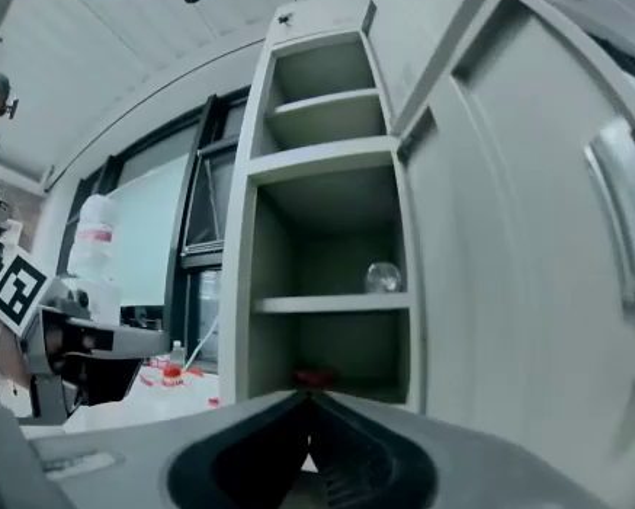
**Is the spot at x=159, y=242 or is the spot at x=486, y=274 the farther one from the camera?
Options: the spot at x=486, y=274 | the spot at x=159, y=242**
the spot at x=159, y=242

**The spot at x=442, y=274 closer than 300 mm to the lens?
Options: Yes | No**
Yes

**Could you estimate how far the spot at x=427, y=300 is from the camera?
Options: 529 mm | 249 mm | 1125 mm**
249 mm

